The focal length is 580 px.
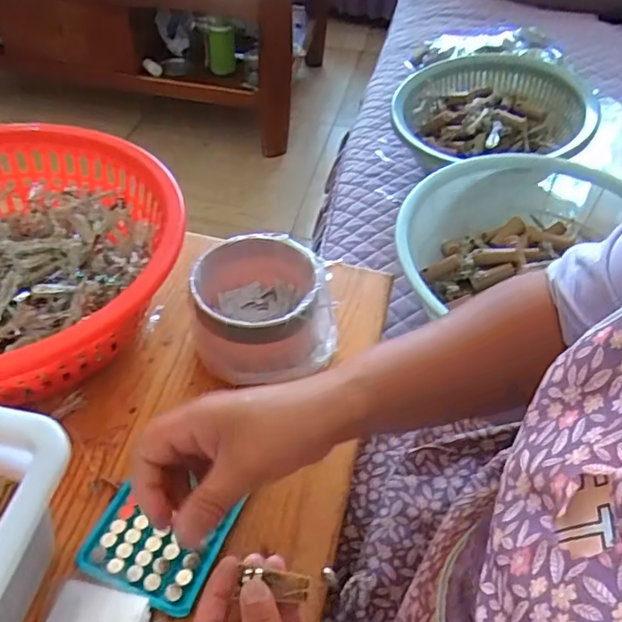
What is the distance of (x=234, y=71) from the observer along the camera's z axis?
169.2 centimetres

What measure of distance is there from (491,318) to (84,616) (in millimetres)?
352

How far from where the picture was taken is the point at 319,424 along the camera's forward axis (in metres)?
0.338

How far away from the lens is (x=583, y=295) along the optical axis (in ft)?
1.254

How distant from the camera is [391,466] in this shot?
52.1 cm

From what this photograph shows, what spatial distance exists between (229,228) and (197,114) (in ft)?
1.313

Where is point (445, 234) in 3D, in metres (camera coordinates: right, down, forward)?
(0.177, -0.100, 0.759)

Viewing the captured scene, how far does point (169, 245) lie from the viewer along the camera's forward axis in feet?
1.585

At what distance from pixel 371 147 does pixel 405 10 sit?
0.643 metres

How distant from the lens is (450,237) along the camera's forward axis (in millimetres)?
766

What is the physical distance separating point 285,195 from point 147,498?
4.519 ft

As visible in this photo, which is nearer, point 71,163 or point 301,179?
point 71,163

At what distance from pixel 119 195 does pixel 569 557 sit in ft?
1.733

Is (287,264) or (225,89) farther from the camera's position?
(225,89)

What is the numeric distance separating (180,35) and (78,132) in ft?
4.405

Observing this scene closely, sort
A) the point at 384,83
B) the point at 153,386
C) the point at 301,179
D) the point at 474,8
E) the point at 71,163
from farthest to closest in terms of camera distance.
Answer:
1. the point at 301,179
2. the point at 474,8
3. the point at 384,83
4. the point at 71,163
5. the point at 153,386

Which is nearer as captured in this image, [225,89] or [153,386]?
[153,386]

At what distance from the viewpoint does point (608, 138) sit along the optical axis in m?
0.888

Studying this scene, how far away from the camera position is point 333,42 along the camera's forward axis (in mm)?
2034

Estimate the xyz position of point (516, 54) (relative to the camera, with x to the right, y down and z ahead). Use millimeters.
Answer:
(338, -424, 952)

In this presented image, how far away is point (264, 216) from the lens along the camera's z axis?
161.4 centimetres

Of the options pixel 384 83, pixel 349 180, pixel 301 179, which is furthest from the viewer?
pixel 301 179

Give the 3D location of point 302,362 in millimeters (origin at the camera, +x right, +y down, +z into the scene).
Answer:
(-8, 47, 529)
